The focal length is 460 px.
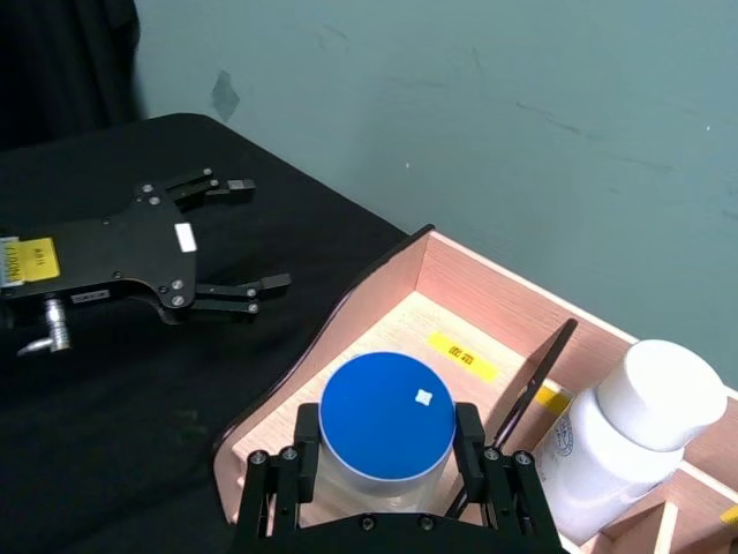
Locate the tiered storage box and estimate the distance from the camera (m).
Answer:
(345,311), 0.264 m

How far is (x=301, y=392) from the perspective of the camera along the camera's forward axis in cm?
26.4

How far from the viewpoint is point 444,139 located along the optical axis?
0.461 metres

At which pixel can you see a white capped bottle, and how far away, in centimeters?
(629,440), 17.0 centimeters

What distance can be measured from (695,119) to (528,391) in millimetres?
248

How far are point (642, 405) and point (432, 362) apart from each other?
0.470 feet

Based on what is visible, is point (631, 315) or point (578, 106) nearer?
point (578, 106)

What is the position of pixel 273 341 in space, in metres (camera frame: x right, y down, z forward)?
(-0.081, 0.056, 0.397)

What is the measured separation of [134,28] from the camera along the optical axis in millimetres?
737

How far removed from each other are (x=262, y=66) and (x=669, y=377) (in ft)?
1.915

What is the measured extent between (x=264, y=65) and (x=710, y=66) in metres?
0.480

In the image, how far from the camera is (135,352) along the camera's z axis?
368 mm

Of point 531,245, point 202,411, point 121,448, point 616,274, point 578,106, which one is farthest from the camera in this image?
point 531,245

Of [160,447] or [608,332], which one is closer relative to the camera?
[608,332]

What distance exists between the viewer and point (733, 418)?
236 mm

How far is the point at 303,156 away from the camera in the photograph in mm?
616

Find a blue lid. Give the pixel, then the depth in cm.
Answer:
(385,417), 15.7 cm

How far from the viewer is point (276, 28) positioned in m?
0.543

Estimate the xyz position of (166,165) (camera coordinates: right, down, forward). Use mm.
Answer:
(-262, -147, 594)

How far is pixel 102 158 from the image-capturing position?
1.934 ft
